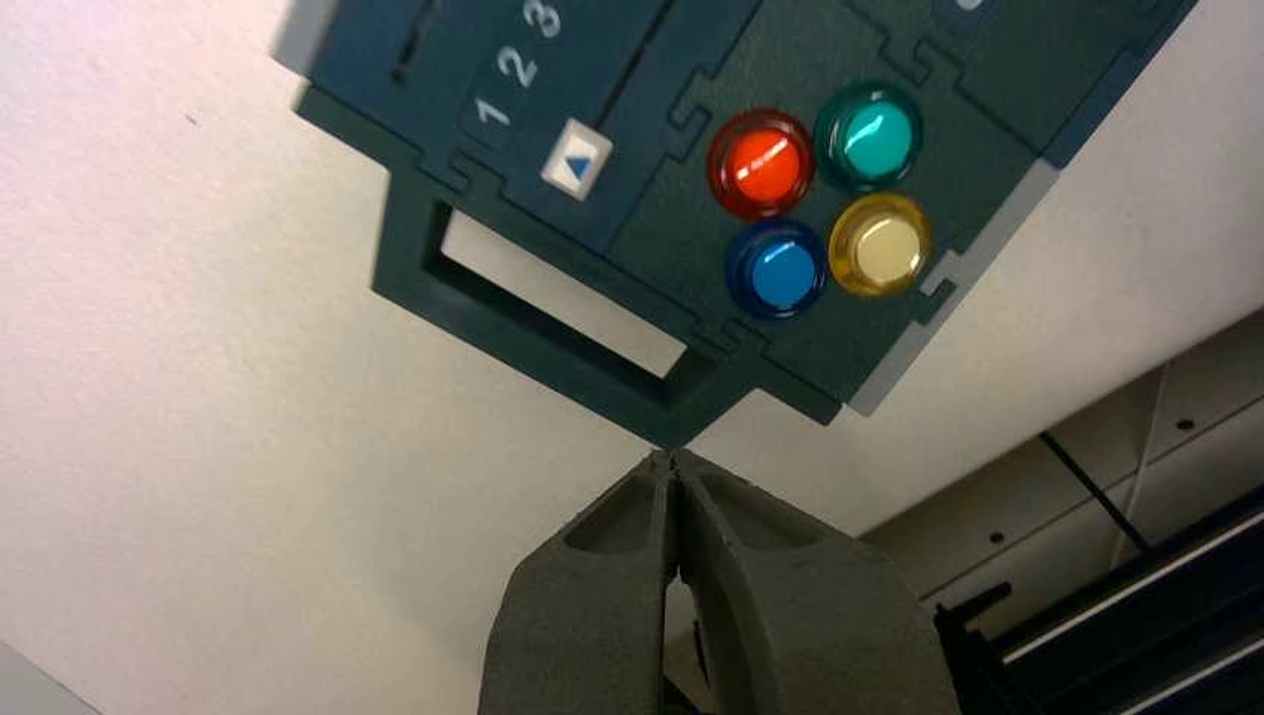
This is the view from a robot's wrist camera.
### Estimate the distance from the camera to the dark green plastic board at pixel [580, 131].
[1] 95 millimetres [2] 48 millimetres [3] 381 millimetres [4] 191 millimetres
4

